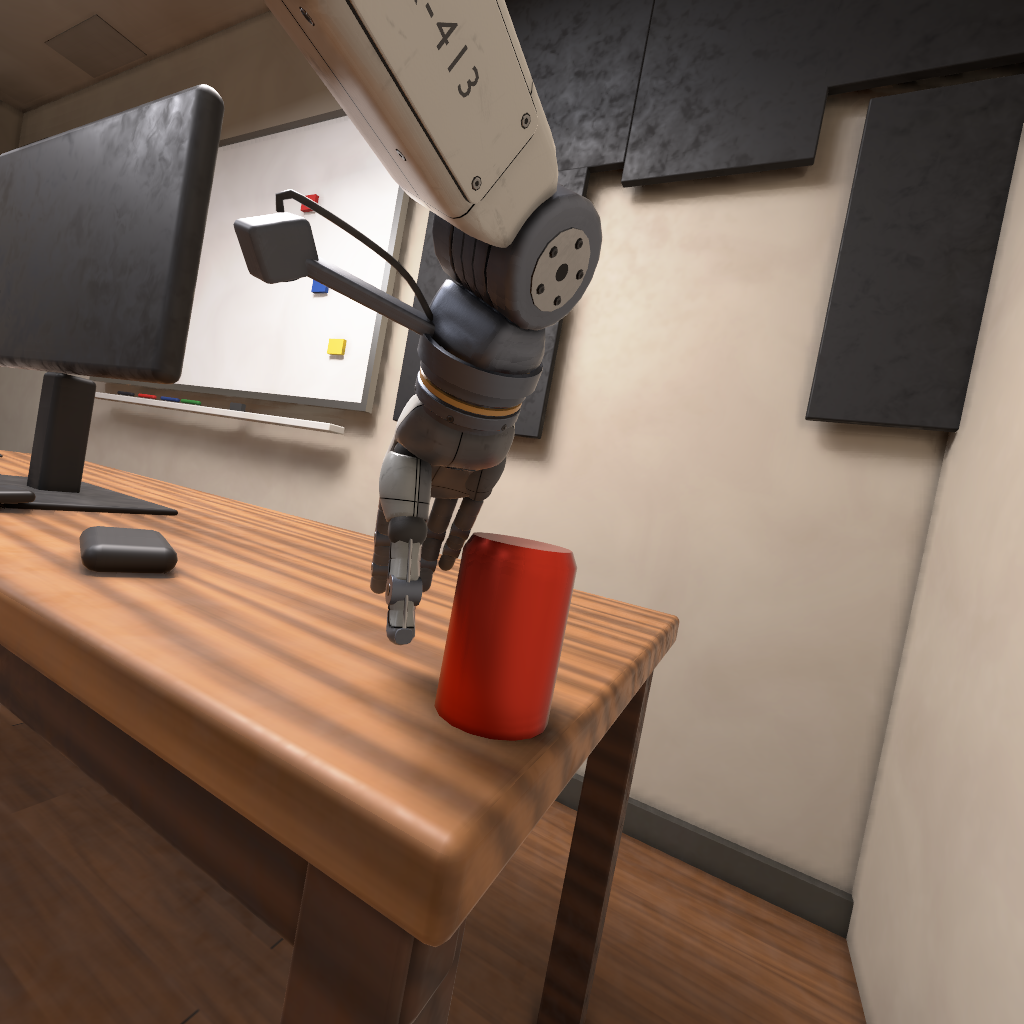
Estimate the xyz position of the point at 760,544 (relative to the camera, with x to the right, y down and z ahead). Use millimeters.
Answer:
(669, 88, 1316)

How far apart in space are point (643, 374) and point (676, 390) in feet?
0.371

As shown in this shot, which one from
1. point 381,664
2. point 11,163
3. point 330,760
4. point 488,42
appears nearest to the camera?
point 488,42

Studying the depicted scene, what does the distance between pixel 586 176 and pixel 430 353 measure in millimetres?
1641

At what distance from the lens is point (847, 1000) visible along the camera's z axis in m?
1.002

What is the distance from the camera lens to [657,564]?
1.431 meters

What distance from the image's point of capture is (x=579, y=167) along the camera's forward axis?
153.9 cm

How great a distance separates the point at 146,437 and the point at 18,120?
307.6 cm

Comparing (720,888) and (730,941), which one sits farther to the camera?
(720,888)

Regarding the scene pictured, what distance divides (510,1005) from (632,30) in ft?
8.040

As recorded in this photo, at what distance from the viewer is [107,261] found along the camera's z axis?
2.524 ft

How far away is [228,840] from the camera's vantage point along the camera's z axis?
293 mm

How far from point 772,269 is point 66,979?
2086 millimetres

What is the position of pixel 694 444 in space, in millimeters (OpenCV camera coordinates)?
(525, -194, 1404)

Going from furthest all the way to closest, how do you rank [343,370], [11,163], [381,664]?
[343,370], [11,163], [381,664]

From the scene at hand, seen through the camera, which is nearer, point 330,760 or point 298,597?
point 330,760

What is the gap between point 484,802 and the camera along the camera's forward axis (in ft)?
0.785

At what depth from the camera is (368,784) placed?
0.776 feet

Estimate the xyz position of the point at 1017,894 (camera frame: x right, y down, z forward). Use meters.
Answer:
(0.624, 0.472, 0.603)

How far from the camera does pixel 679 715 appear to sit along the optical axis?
1.382 metres

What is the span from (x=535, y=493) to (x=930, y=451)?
1.029 metres

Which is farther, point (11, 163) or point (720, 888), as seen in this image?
point (720, 888)

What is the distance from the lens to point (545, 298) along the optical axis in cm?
21.7
